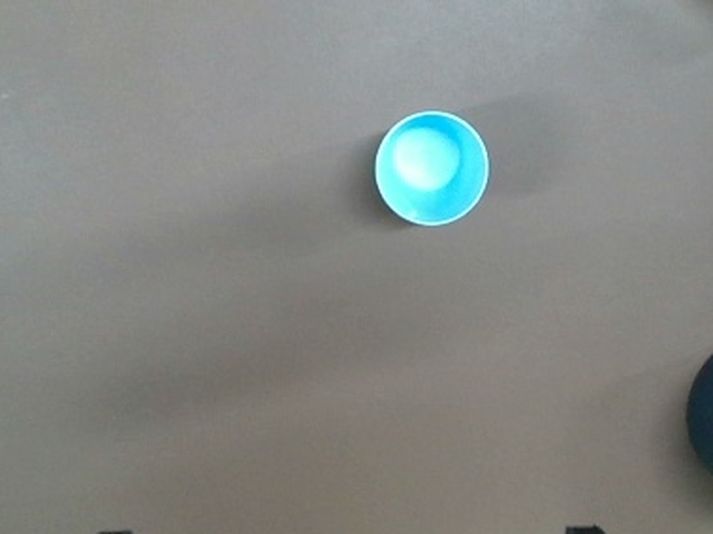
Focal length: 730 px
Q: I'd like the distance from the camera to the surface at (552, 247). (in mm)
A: 582 mm.
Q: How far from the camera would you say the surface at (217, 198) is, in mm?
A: 587 mm.
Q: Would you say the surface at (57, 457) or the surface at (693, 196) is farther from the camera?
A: The surface at (57, 457).
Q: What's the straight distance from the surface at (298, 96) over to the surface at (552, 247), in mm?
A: 234 mm.
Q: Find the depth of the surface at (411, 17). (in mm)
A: 545 mm.
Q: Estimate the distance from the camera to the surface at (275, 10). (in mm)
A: 549 mm.
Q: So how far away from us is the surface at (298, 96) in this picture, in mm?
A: 564 mm.
